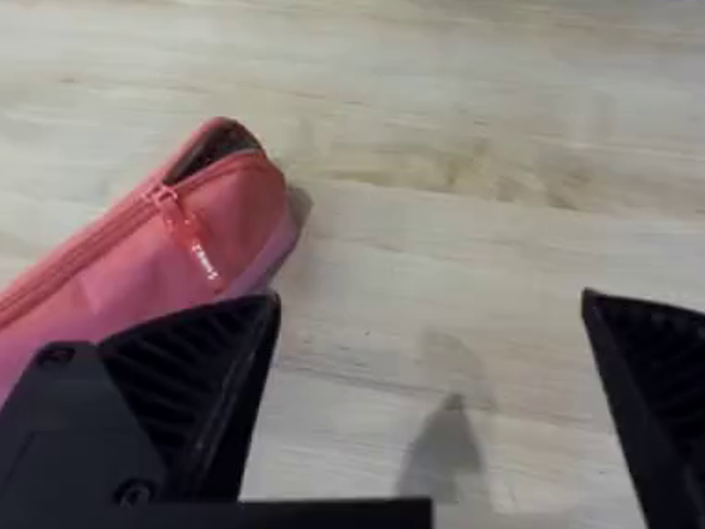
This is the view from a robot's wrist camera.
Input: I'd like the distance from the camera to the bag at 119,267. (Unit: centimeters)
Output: Looks like 38.8 cm.
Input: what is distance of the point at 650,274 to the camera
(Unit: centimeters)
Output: Looks like 40.2 cm.
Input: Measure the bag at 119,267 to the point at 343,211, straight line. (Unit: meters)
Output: Roughly 0.147 m in a straight line.
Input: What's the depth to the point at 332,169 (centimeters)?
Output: Estimated at 47.6 cm.
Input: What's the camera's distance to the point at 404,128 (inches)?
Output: 18.7 in from the camera.
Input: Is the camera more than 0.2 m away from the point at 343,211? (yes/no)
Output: Yes
